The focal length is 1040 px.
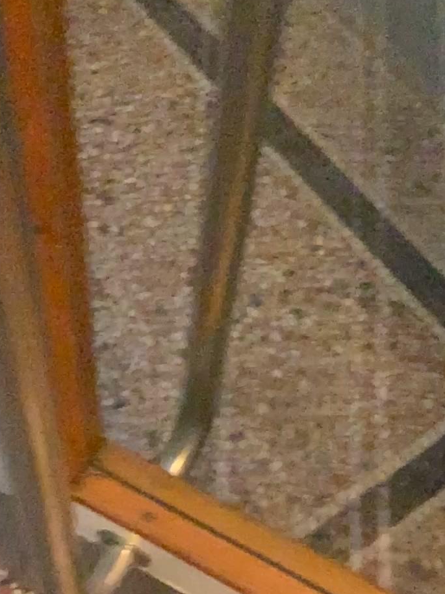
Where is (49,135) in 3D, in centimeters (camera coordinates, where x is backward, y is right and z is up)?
(-47, -8, 7)

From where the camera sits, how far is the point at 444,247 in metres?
1.45

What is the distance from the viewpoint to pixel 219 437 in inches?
49.9

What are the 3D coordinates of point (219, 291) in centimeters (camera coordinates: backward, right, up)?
(-70, 0, 0)

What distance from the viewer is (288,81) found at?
1.60 metres

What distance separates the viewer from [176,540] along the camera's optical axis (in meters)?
0.76

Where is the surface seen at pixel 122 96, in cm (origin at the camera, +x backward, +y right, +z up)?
(-156, -15, 29)

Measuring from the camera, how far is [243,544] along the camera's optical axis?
0.75 metres

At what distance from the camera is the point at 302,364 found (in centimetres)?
133

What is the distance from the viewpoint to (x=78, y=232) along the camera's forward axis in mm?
581

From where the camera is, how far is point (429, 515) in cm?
124

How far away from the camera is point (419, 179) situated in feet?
4.95
